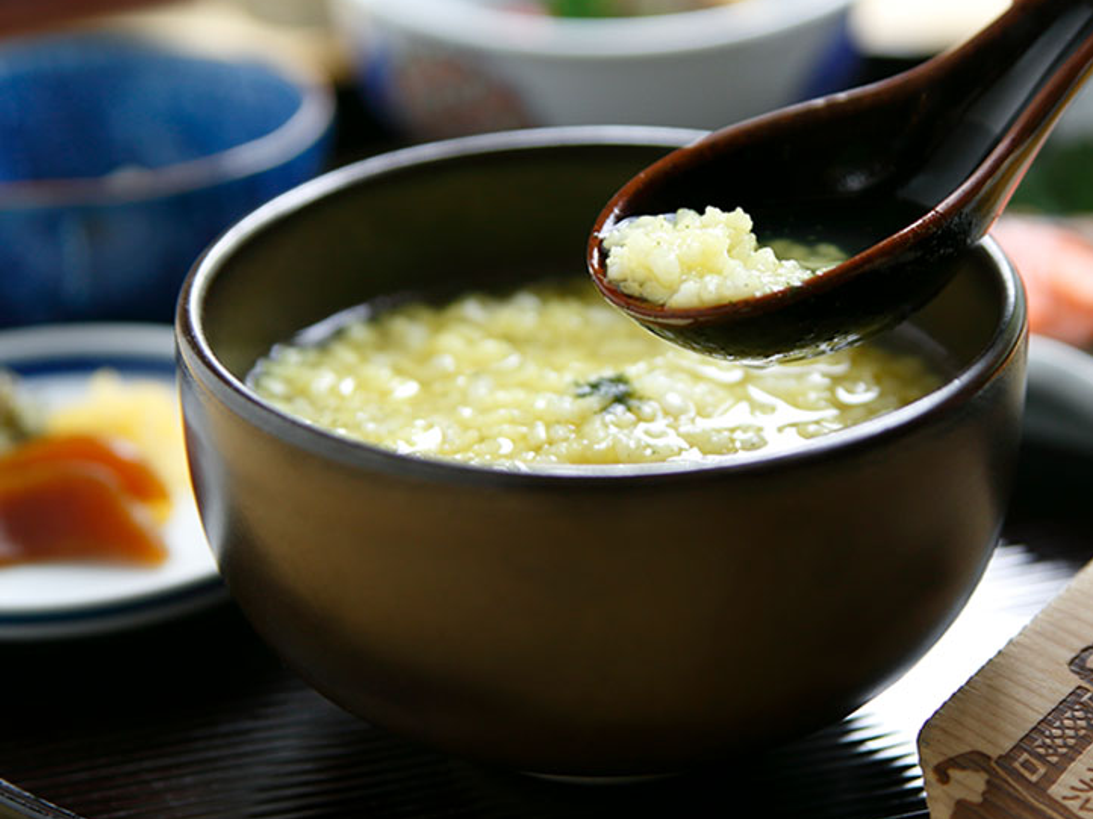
[request] Need depth of the spoon handle from the camera.
[reply] approx. 0.395m
[request] I'm checking: the dark glazed pottery further than 0.67m from the camera? True or false?
[reply] false
[request] Quick one: depth of the lacquer spoon?
[reply] approx. 0.396m
[request] Estimate, in the real 3D scene, the distance from the bowl rim near x=526, y=477 to the lacquer spoon near x=883, y=171.
[reply] approx. 0.107m
[request] please estimate depth for the bowl rim near x=526, y=477
[reply] approx. 0.318m
